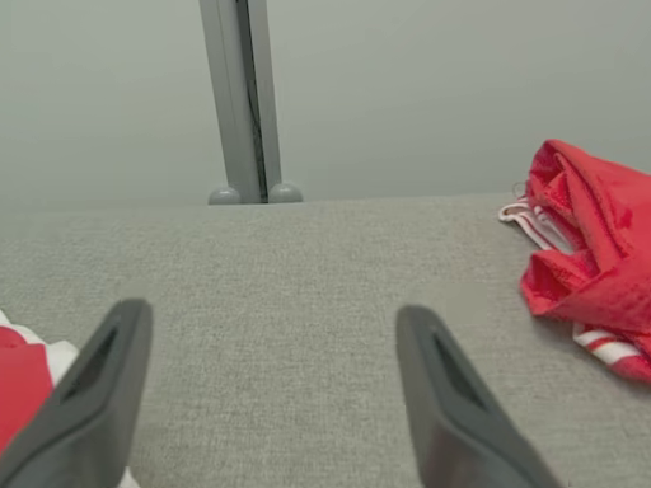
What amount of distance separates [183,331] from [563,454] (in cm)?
16.7

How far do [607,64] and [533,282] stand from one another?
0.43 m

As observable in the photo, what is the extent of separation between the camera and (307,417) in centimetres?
23.5

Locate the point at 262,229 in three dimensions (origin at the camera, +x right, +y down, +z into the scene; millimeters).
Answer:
(-39, -10, 384)

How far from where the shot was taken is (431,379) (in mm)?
89

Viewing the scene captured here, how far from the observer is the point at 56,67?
0.66 metres

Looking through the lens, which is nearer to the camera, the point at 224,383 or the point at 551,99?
the point at 224,383

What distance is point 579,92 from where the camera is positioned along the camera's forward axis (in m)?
0.65

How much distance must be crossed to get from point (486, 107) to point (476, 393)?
61.3 centimetres

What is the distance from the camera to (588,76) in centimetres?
64.1

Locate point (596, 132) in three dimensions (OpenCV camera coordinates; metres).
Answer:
(0.278, -0.115, 0.668)

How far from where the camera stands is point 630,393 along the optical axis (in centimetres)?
24.4

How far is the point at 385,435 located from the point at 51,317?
0.18 metres

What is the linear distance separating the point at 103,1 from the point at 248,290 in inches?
17.66

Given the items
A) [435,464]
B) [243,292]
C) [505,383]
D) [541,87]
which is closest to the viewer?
[435,464]

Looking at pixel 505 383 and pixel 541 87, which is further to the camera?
pixel 541 87

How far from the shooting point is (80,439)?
0.07 metres

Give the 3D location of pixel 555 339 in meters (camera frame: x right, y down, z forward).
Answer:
(0.098, 0.041, 0.271)

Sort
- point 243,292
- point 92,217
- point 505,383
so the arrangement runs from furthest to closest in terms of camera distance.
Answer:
point 92,217 > point 243,292 > point 505,383

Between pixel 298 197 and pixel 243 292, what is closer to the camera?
pixel 243 292

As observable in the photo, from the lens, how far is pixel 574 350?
265mm

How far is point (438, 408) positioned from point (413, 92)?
1.983 ft

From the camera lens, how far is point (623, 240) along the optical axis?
10.82 inches
